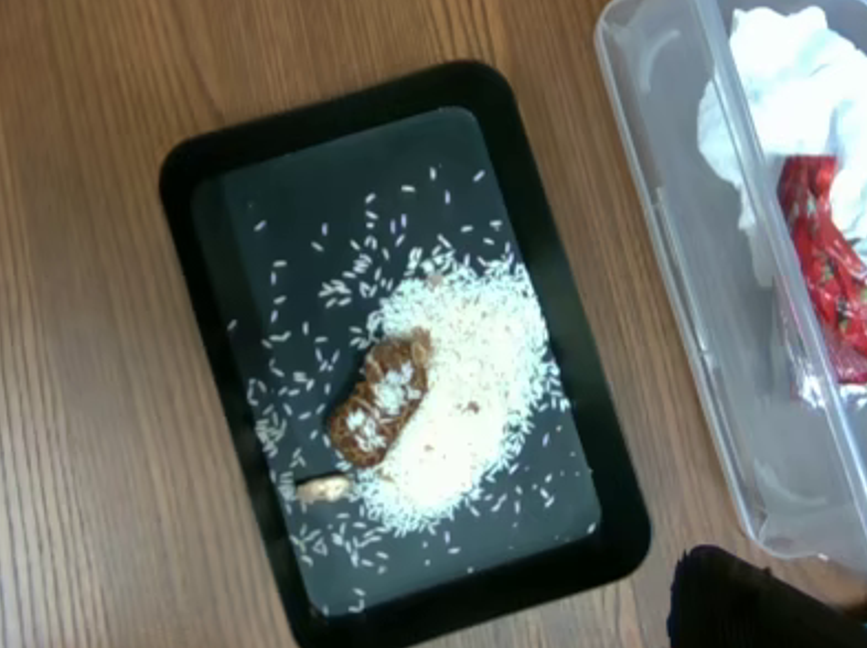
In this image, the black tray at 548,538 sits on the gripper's right.
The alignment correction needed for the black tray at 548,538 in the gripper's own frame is 11.7 cm right and 20.5 cm down.
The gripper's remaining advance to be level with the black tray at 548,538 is 22.7 cm.
